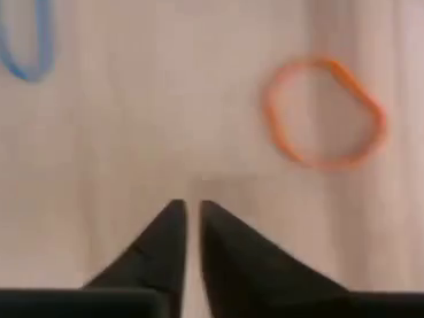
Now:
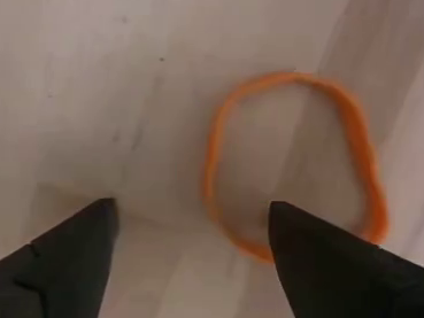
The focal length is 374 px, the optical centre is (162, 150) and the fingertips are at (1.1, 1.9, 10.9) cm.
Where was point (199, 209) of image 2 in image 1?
[280, 154]
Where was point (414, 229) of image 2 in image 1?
[401, 116]
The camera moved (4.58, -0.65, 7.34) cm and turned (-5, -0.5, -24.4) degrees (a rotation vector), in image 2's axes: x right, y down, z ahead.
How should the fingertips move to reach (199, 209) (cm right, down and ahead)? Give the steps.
In image 1: (280, 154)
Lens distortion: small
Corrected for the turn = (280, 154) rotated by (5, 0.5, 24.4) degrees = (278, 171)
Shift in x = 278 - 199 = 79 px
Pixels from centre = 278 - 162 = 116 px
Depth = (focal length × move right - pixels from centre × move ahead) / shift = (374 × 4.58 - 116 × 7.34) / 79 = (1712.92 - 851.44) / 79 = 861.48 / 79 = 10.9 cm
Right of the camera = (x - centre x) × depth / focal length = (199 - 162) × 10.9 / 374 = 1.1 cm
Down from the camera = (y - centre y) × depth / focal length = (209 - 150) × 10.9 / 374 = 1.7 cm
Offset = (right, down, depth) - fingertips = (1.1, 1.7, 10.9) - (1.1, 1.9, 10.9) = (0.0, -0.2, 0.0) cm
If I closed now, would that point be between the fingertips? yes
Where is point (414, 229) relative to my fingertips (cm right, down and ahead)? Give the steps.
In image 1: (401, 116)
Lens distortion: small
Corrected for the turn = (401, 116) rotated by (5, 0.5, 24.4) degrees = (405, 187)
Shift in y = 187 - 229 = -42 px
Pixels from centre = 187 - 150 = 37 px
Depth = (focal length × move down - pixels from centre × move ahead) / shift = (374 × (-0.65) - 37 × 7.34) / (-42) = (-243.1 - 271.58) / (-42) = -514.68 / (-42) = 12.3 cm
Right of the camera = (x - centre x) × depth / focal length = (414 - 162) × 12.3 / 374 = 8.3 cm
Down from the camera = (y - centre y) × depth / focal length = (229 - 150) × 12.3 / 374 = 2.6 cm
Offset = (right, down, depth) - fingertips = (8.3, 2.6, 12.3) - (1.1, 1.9, 10.9) = (7.2, 0.7, 1.4) cm
If I closed now, would that point be between the fingertips? no
